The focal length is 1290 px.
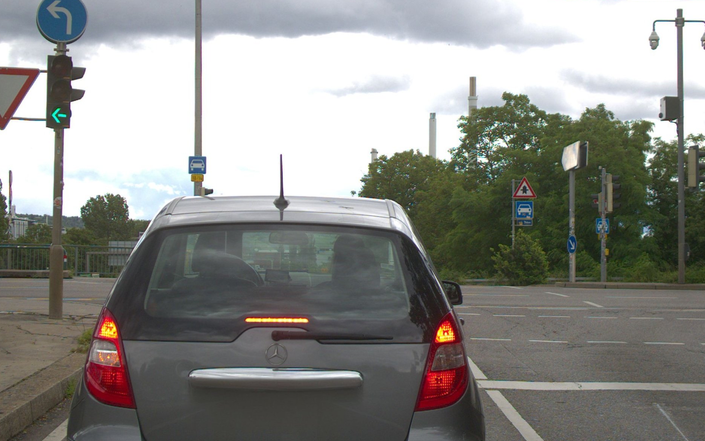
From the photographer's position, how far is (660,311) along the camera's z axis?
21.3 m

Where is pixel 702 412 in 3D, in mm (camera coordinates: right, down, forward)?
(2705, 1476, 9978)

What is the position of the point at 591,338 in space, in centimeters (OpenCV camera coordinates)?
(303, 148, 1632)

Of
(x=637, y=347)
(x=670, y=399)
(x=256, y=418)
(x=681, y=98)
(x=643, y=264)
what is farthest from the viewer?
(x=643, y=264)

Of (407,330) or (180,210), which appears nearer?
(407,330)

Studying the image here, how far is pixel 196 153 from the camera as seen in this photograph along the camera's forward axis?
43.4 meters

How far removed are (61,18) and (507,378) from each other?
7047 mm

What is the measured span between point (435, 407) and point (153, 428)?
1127 mm

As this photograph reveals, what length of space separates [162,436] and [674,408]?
610cm

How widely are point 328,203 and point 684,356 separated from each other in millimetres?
9043

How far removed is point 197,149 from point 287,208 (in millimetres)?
38318

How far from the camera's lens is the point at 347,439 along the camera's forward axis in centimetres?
508

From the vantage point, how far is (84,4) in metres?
15.4

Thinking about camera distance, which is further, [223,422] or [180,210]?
[180,210]

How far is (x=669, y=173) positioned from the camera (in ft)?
178

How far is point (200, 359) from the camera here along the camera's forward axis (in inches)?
198

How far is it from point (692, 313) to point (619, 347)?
6.47 meters

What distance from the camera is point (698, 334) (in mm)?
17413

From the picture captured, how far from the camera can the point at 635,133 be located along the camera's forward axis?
59054mm

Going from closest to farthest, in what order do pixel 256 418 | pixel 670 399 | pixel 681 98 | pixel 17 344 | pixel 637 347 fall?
pixel 256 418
pixel 670 399
pixel 17 344
pixel 637 347
pixel 681 98

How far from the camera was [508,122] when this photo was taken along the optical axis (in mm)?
74150

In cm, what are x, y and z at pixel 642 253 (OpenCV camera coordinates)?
(1173, 130, 5223)

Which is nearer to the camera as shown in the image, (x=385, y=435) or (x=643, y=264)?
(x=385, y=435)
